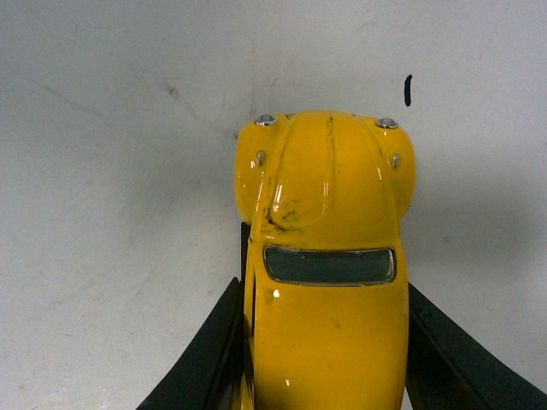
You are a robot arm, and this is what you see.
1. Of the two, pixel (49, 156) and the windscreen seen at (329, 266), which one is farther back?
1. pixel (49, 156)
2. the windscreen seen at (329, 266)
1. pixel (49, 156)
